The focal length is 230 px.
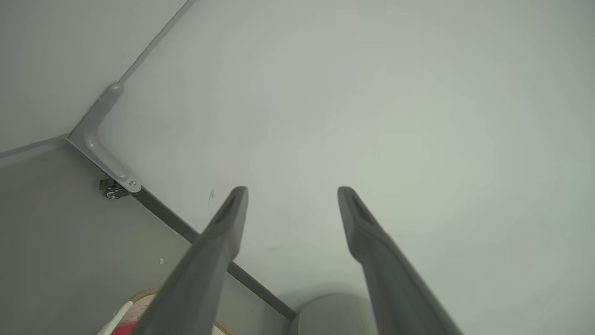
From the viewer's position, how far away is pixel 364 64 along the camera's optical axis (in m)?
0.512

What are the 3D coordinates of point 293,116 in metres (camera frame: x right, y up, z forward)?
(-0.006, 0.112, 0.560)

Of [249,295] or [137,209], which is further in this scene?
[249,295]

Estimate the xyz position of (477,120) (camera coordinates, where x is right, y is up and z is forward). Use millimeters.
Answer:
(448, 102, 546)

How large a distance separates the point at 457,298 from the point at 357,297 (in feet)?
1.291

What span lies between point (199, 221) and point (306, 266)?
36.5 cm

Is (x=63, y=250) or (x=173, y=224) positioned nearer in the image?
(x=63, y=250)

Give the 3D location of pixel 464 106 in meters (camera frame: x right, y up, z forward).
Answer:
(0.406, 0.133, 0.536)

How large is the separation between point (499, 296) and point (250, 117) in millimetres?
1039

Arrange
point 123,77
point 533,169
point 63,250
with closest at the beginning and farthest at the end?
point 63,250 < point 123,77 < point 533,169

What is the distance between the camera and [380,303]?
67mm

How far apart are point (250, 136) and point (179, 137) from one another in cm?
18.0

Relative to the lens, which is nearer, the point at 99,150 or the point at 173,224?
the point at 99,150

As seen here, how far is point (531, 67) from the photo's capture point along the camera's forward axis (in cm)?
49.2

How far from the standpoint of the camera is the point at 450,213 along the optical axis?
0.646 meters

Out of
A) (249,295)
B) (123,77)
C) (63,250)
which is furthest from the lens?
(249,295)

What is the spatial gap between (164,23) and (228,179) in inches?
15.07

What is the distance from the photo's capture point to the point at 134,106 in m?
0.545

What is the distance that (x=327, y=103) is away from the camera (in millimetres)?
548

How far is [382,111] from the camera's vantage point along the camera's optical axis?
550 mm

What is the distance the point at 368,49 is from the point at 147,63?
0.499 meters

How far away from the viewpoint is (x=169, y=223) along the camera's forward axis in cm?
67.4

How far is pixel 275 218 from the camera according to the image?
0.674 meters
